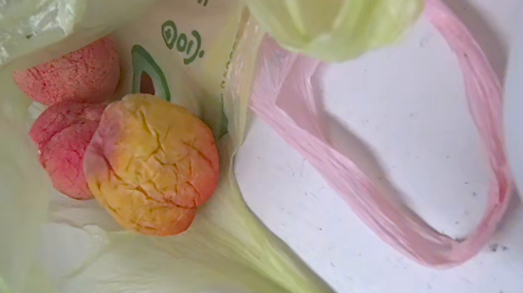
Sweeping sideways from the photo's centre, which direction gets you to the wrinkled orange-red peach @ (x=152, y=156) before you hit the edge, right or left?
Left.

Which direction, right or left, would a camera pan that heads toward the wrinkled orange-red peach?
Left.

